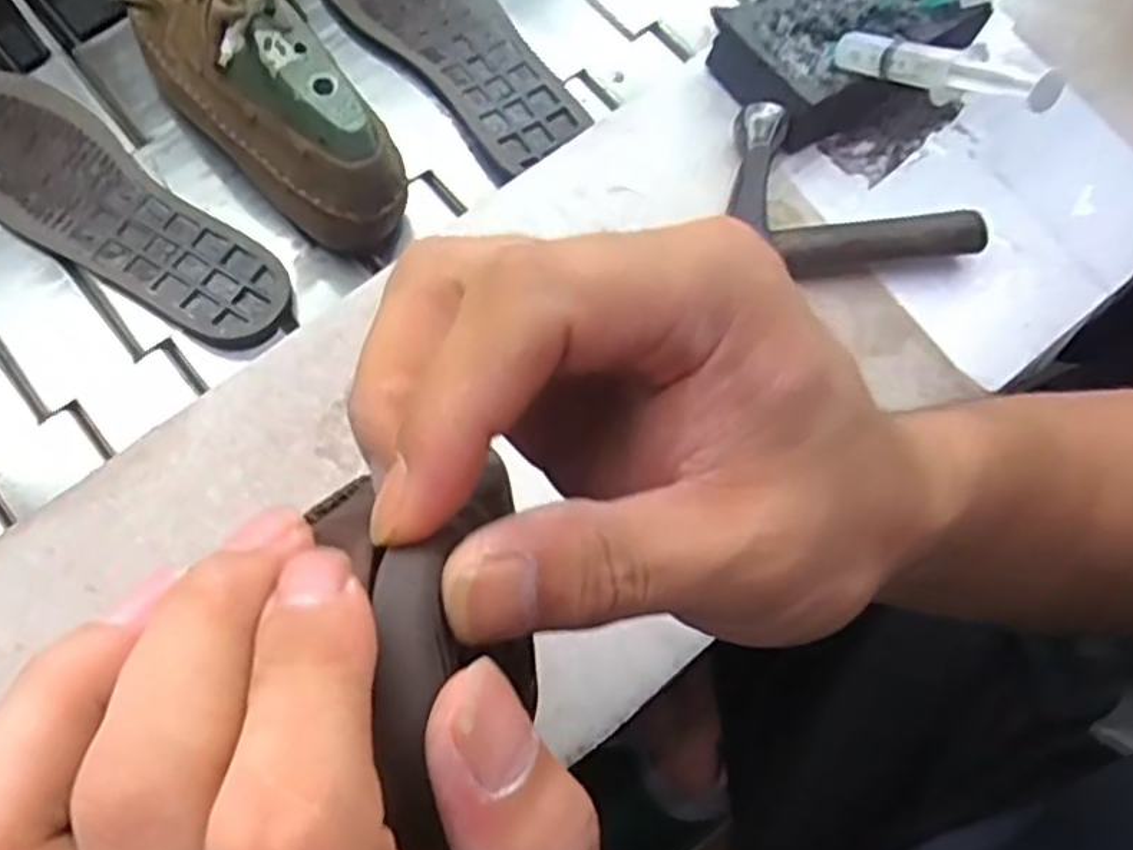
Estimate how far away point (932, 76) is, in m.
0.381
